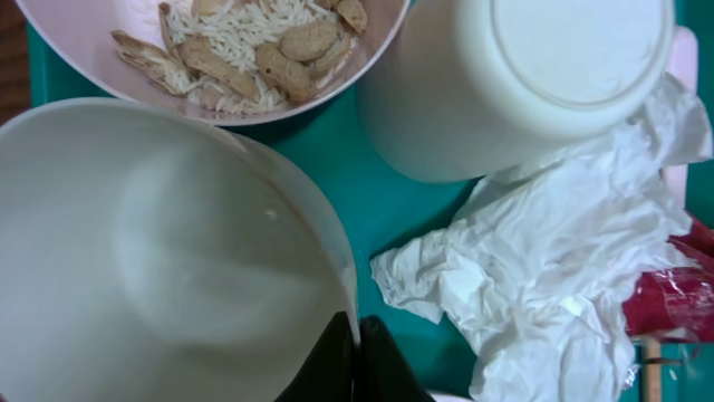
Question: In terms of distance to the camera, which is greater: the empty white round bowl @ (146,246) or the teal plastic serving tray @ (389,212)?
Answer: My answer is the teal plastic serving tray.

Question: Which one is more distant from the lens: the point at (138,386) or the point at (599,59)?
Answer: The point at (138,386) is further.

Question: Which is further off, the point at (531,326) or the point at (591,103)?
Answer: The point at (531,326) sits farther back.

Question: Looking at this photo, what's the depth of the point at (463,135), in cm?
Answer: I'd estimate 10.4 centimeters.

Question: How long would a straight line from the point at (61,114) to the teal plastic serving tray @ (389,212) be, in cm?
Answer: About 11.7 centimeters, straight-line.

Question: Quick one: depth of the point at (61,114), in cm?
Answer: Estimated at 8.3 centimeters.

